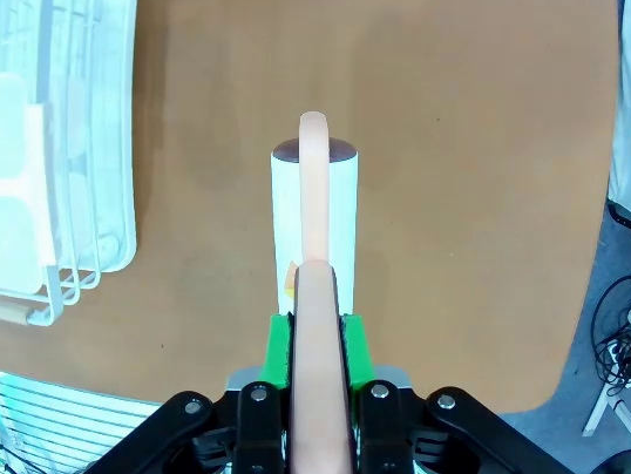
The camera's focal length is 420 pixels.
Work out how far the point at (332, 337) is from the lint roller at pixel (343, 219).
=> 9.1 centimetres
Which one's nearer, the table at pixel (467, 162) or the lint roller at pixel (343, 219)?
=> the lint roller
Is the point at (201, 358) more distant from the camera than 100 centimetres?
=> no
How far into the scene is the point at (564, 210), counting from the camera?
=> 38.3 centimetres
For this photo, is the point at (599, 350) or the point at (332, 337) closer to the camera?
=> the point at (332, 337)
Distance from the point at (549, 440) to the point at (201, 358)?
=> 174.9 centimetres
